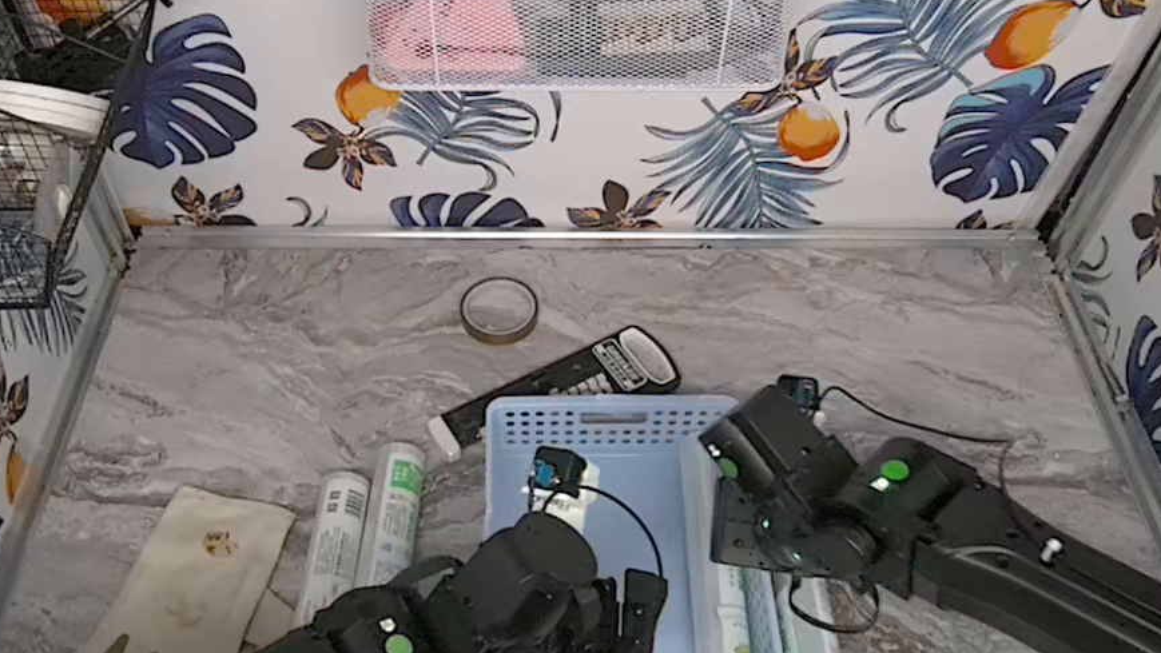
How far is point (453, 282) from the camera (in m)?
1.191
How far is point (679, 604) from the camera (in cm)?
92.4
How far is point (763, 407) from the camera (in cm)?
63.4
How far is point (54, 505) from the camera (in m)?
1.009
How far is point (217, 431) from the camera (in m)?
1.059
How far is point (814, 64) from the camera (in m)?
1.100
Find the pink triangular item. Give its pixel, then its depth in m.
(465, 24), 0.886 m
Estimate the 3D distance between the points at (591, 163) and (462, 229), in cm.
19.0
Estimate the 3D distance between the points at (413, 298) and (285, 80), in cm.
28.3
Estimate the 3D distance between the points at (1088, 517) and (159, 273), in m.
1.068
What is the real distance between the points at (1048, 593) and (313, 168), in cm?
95.7
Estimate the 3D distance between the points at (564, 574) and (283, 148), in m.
0.790
